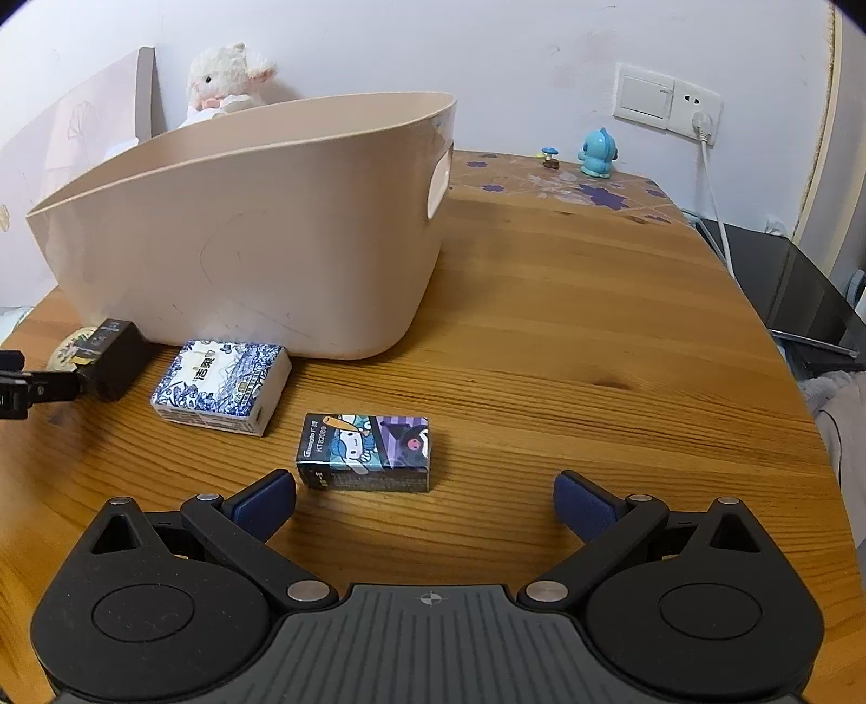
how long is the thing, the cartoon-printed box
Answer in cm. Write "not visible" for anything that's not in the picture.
5.1

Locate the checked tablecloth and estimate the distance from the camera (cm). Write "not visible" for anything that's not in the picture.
not visible

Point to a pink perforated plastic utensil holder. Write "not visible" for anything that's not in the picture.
not visible

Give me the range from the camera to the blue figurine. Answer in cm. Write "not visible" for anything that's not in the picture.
44.9

